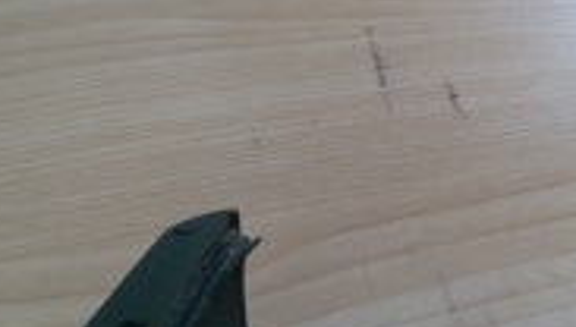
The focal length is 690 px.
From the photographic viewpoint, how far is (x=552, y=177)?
0.629 feet

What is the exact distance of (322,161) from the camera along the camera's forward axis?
20.4 centimetres

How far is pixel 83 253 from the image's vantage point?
0.193 metres

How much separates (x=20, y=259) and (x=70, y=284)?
1.8cm

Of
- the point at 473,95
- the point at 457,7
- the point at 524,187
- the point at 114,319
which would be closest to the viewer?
the point at 114,319

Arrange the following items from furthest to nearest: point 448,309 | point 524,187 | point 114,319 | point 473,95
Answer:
point 473,95, point 524,187, point 448,309, point 114,319

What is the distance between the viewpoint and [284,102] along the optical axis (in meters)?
0.222

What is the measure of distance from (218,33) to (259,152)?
0.191ft

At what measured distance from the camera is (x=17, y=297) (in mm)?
185

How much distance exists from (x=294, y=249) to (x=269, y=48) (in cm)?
8.2

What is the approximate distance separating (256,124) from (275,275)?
5.5 centimetres

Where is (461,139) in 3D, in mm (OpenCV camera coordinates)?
(53, -7, 204)

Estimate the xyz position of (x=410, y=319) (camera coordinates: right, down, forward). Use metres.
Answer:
(0.031, 0.039, 0.168)

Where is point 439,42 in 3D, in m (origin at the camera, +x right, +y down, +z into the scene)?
(0.052, -0.041, 0.233)

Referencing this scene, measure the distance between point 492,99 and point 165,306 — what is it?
0.162 meters

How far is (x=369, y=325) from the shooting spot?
0.553 feet

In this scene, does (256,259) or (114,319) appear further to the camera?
(256,259)

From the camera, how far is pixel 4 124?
0.228 metres

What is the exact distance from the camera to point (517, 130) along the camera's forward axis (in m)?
0.205

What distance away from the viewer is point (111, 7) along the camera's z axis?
0.857 ft

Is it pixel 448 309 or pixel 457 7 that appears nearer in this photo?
pixel 448 309

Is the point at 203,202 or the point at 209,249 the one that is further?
the point at 203,202

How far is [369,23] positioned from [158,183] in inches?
3.70
